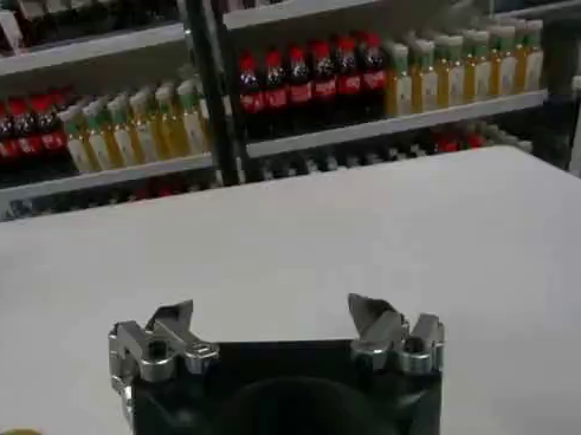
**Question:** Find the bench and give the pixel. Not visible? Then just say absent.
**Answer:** <354, 238>

